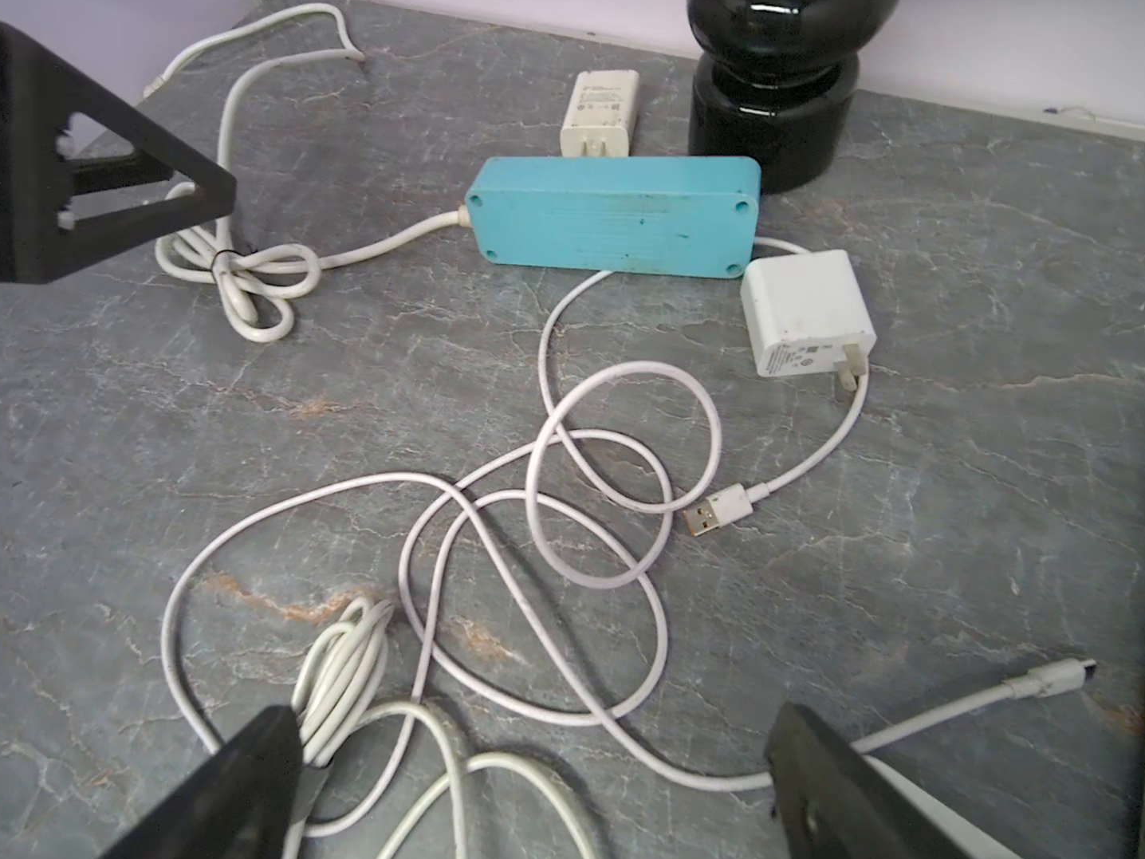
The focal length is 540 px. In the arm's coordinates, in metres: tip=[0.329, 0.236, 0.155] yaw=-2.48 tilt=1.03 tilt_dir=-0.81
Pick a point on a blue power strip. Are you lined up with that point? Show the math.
Blue power strip: pixel (634, 214)
Spot straight below the gripper: (584, 771)
Gap right in the picture ≈ 0.040 m
Gap up in the picture ≈ 0.229 m
Picture right, in the arm's axes = (cos(yaw), sin(yaw)) = (cos(-2.48), sin(-2.48)) = (-0.789, -0.614)
Picture up, in the arm's axes = (-sin(yaw), cos(yaw)) = (0.614, -0.789)
Move = gap right × picture right + gap up × picture up = 0.040 × (-0.789, -0.614) + 0.229 × (0.614, -0.789) = (0.109, -0.205) m
Target = tip + move = (0.329, 0.236) + (0.109, -0.205) = (0.438, 0.031) m
Distance to move = √(0.109² + (-0.205)²) = 0.232 m
Lined up (within 0.02 m)? 0.232 ≥ 0.02, so no
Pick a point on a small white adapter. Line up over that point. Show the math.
Small white adapter: pixel (602, 104)
Spot straight below the gripper: (584, 771)
Gap right in the picture ≈ 0.031 m
Gap up in the picture ≈ 0.339 m
Picture right, in the arm's axes = (cos(yaw), sin(yaw)) = (cos(-2.48), sin(-2.48)) = (-0.789, -0.614)
Picture up, in the arm's axes = (-sin(yaw), cos(yaw)) = (0.614, -0.789)
Move = gap right × picture right + gap up × picture up = 0.031 × (-0.789, -0.614) + 0.339 × (0.614, -0.789) = (0.184, -0.287) m
Target = tip + move = (0.329, 0.236) + (0.184, -0.287) = (0.513, -0.051) m
Distance to move = √(0.184² + (-0.287)²) = 0.341 m
Lined up before moving (within 0.02 m)? 0.341 ≥ 0.02, so no
